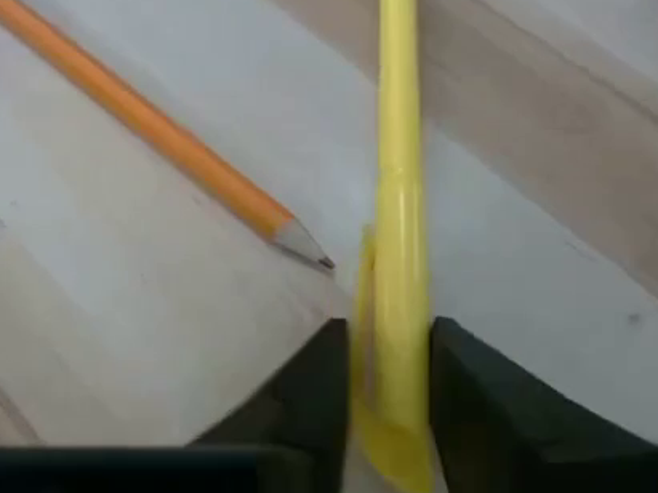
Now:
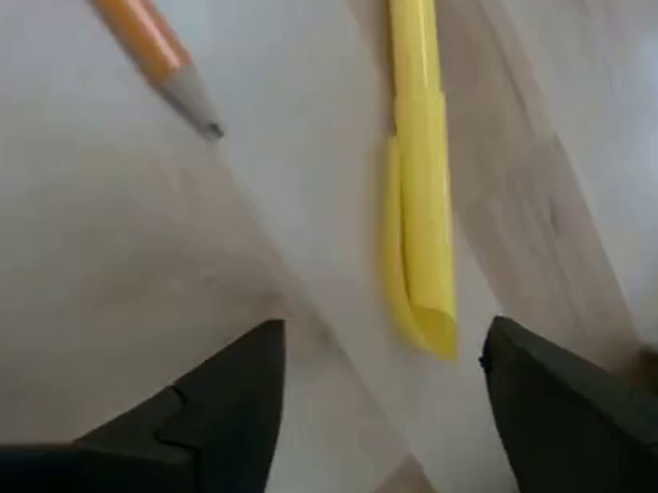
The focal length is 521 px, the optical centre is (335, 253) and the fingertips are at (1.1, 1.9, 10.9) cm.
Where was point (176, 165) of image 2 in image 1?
[303, 300]
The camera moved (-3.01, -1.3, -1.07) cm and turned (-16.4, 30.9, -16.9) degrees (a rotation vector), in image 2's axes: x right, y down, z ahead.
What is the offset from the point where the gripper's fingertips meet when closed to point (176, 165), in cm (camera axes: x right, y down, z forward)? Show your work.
Same point in image 1: (303, 300)
Lens distortion: small
Without the rotation = (303, 300) rotated by (16.4, -30.9, 16.9) degrees = (-15, 78)
Parallax in x = -15 - 176 = -191 px
Pixels from centre = -15 - 335 = -350 px
Depth = (focal length × move right - pixels from centre × move ahead) / parallax = (521 × (-3.01) - (-350) × (-1.07)) / (-191) = (-1568.21 - 374.5) / (-191) = -1942.71 / (-191) = 10.2 cm
Right of the camera = (x - centre x) × depth / focal length = (176 - 335) × 10.2 / 521 = -3.1 cm
Down from the camera = (y - centre y) × depth / focal length = (165 - 253) × 10.2 / 521 = -1.7 cm
From the fingertips = (right, down, depth) - fingertips = (-3.1, -1.7, 10.2) - (1.1, 1.9, 10.9) = (-4.2, -3.6, -0.7) cm
Between the fingers? no
